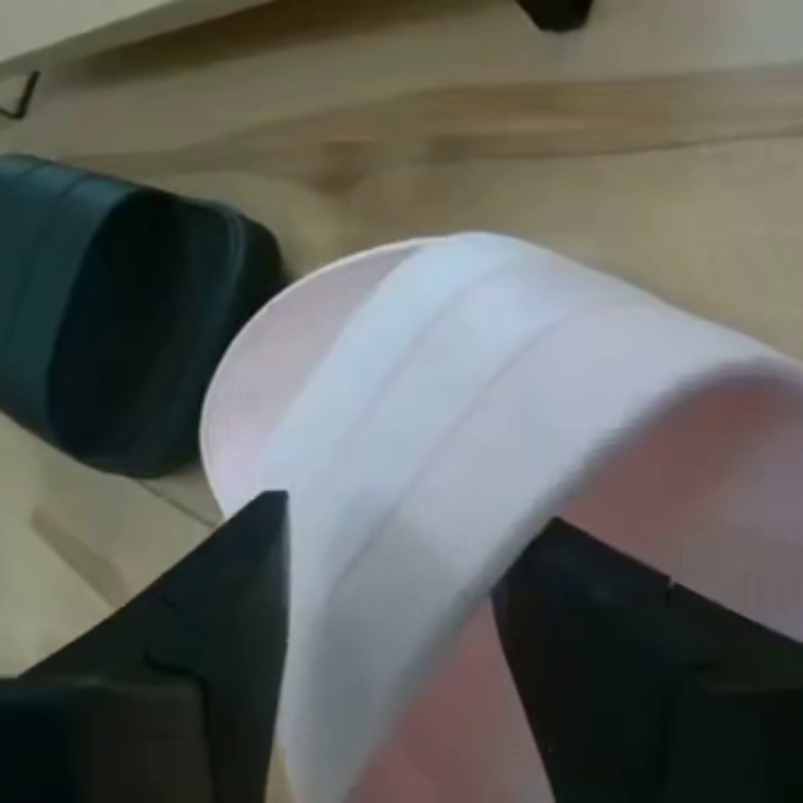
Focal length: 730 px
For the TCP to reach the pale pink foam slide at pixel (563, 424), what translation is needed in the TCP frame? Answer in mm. right: 17mm, up: 22mm and back: 15mm
